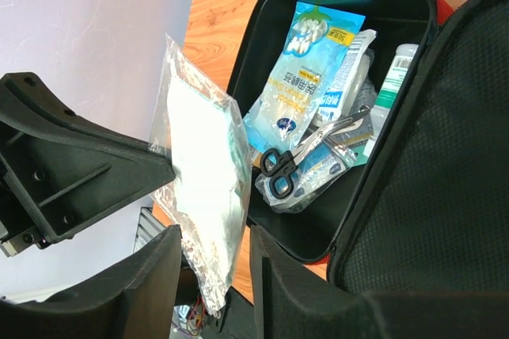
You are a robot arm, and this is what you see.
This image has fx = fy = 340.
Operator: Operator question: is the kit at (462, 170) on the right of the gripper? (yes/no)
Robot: yes
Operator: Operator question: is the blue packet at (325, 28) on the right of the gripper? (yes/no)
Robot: yes
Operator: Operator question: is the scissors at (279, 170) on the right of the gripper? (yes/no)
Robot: yes
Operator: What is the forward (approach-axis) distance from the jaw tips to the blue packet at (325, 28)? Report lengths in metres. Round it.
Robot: roughly 0.28 m
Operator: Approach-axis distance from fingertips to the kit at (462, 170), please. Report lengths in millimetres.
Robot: roughly 71 mm
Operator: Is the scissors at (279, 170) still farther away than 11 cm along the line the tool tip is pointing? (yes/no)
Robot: yes
